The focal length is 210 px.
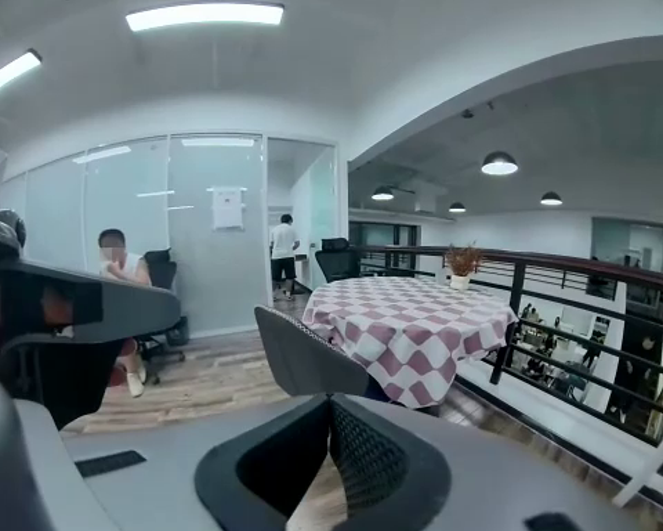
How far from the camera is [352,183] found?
5.49m

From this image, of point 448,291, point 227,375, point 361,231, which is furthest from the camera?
point 361,231

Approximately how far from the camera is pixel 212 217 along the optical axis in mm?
2166

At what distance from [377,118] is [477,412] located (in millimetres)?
2897

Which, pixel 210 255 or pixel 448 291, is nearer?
pixel 448 291

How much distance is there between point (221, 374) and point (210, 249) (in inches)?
53.81

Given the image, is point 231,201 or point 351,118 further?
point 351,118

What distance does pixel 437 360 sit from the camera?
1.848 feet

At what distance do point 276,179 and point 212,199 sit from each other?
122.43 inches

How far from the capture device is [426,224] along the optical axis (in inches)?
288.55

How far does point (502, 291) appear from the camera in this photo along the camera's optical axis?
113.5 cm

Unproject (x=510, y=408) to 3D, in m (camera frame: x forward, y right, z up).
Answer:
(0.870, 1.117, -0.847)

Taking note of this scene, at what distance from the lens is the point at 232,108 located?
2.11 metres

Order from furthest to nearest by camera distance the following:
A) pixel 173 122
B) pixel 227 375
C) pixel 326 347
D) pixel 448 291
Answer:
pixel 173 122 → pixel 227 375 → pixel 448 291 → pixel 326 347

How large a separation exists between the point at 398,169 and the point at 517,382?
5804 mm

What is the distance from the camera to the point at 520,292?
3.354 ft

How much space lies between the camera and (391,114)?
1.94 m

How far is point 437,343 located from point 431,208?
591.5 cm

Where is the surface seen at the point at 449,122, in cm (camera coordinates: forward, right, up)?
(320.6, 211.9, 265.8)

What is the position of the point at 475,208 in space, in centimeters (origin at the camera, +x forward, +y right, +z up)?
(515.5, 399.9, 168.5)

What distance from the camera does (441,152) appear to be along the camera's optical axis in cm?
435.4

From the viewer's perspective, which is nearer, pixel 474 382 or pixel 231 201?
pixel 474 382

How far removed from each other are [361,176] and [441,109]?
4.17 metres
